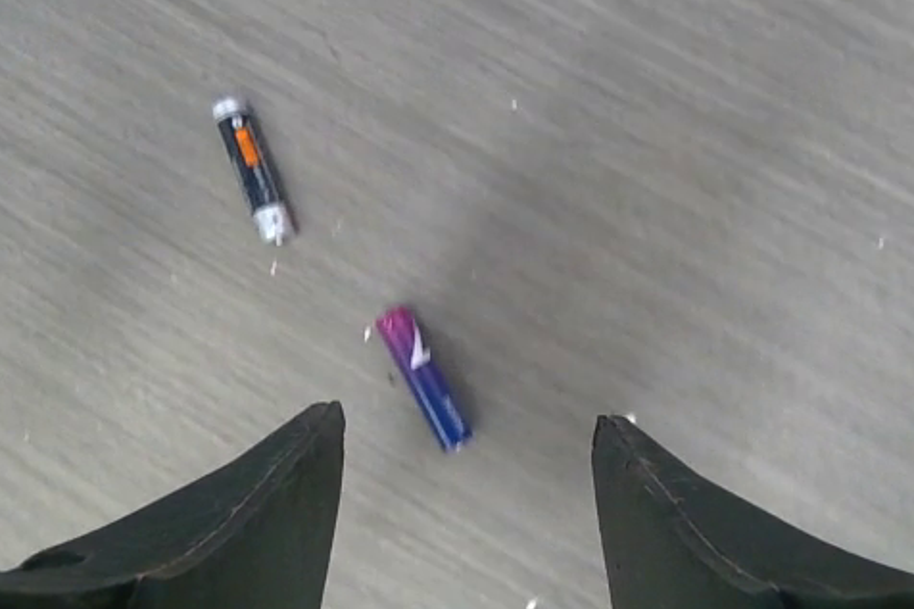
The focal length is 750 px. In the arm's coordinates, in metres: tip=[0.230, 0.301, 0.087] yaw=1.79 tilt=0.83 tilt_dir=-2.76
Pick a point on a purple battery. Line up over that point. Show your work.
Purple battery: pixel (396, 327)
Spot straight below the gripper: (510, 385)
Offset right in the picture ≈ -0.031 m
Offset up in the picture ≈ 0.017 m
Picture right, in the arm's axes = (cos(yaw), sin(yaw)) = (cos(1.79), sin(1.79)) = (-0.217, 0.976)
Picture up, in the arm's axes = (-sin(yaw), cos(yaw)) = (-0.976, -0.217)
Move = offset right × picture right + offset up × picture up = -0.031 × (-0.217, 0.976) + 0.017 × (-0.976, -0.217) = (-0.010, -0.034) m
New position = tip + move = (0.230, 0.301) + (-0.010, -0.034) = (0.220, 0.267) m
Distance to move = √((-0.010)² + (-0.034)²) = 0.035 m
Already lined up (within 0.02 m)? 0.035 ≥ 0.02, so no
